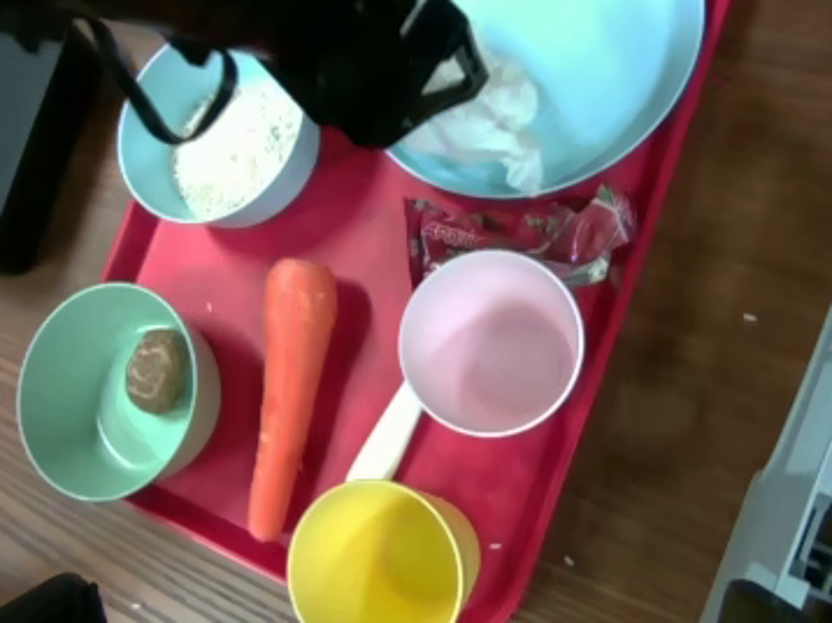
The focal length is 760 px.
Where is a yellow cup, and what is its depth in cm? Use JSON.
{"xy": [386, 552], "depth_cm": 37.6}
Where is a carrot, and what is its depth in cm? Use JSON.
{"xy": [298, 284], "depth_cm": 38.8}
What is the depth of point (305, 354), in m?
0.393
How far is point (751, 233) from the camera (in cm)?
36.3
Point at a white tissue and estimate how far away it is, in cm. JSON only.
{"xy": [479, 131], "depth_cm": 38.7}
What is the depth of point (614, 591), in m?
0.356
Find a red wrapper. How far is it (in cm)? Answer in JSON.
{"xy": [561, 235], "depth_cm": 35.1}
